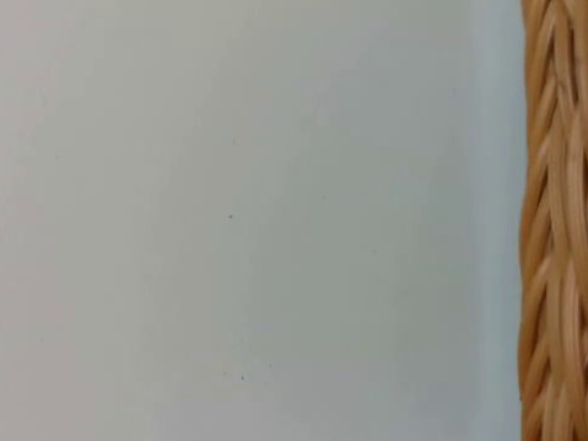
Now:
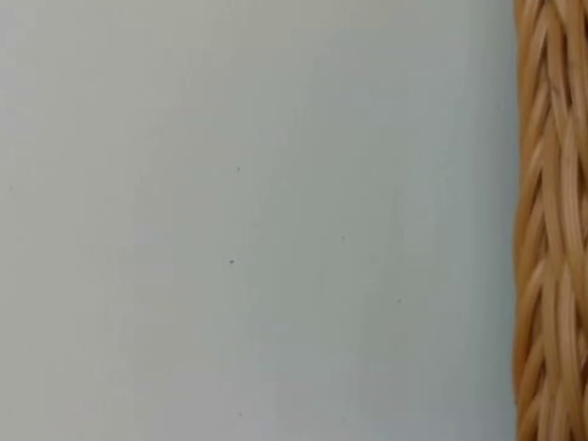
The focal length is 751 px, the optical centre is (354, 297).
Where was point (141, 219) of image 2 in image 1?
[158, 180]
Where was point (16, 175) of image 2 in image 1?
[60, 146]
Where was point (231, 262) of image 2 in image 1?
[232, 215]
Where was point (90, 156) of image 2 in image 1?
[116, 131]
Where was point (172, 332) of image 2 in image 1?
[186, 270]
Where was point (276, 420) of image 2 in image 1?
[274, 344]
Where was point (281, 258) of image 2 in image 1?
[273, 212]
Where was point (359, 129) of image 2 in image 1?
[335, 107]
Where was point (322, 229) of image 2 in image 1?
[307, 188]
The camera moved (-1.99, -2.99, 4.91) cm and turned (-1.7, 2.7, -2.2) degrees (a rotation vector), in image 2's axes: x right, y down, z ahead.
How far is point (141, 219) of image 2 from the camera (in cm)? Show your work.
Match in image 1: (158, 180)
Lens distortion: small
Without the rotation = (158, 180) rotated by (1.7, -2.7, 2.2) degrees = (124, 147)
Shift in y = 147 - 219 = -72 px
Pixels from centre = 147 - 297 = -150 px
Depth = (focal length · move down - pixels from centre · move ahead) / shift = (751 · (-2.99) - (-150) · 4.91) / (-72) = (-2245.49 - (-736.5)) / (-72) = -1508.99 / (-72) = 21.0 cm
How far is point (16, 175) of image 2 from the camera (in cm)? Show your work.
Match in image 1: (60, 146)
Lens distortion: small
Without the rotation = (60, 146) rotated by (1.7, -2.7, 2.2) degrees = (23, 107)
Shift in y = 107 - 175 = -68 px
Pixels from centre = 107 - 297 = -190 px
Depth = (focal length · move down - pixels from centre · move ahead) / shift = (751 · (-2.99) - (-190) · 4.91) / (-68) = (-2245.49 - (-932.9)) / (-68) = -1312.59 / (-68) = 19.3 cm
